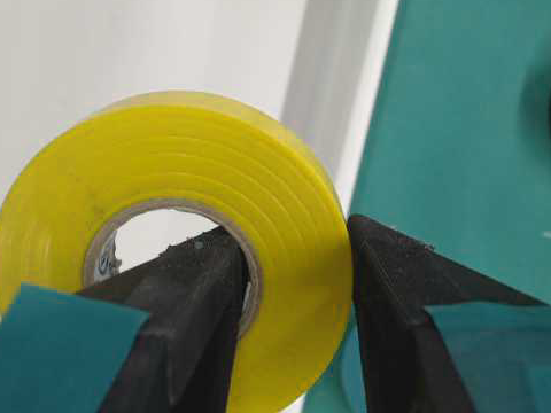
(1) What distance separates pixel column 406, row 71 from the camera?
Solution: about 0.361 m
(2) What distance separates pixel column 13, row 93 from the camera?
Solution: about 0.365 m
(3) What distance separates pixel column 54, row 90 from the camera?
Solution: about 0.365 m
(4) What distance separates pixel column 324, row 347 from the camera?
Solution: about 0.153 m
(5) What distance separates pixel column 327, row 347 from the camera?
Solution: about 0.153 m
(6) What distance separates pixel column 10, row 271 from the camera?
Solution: about 0.145 m
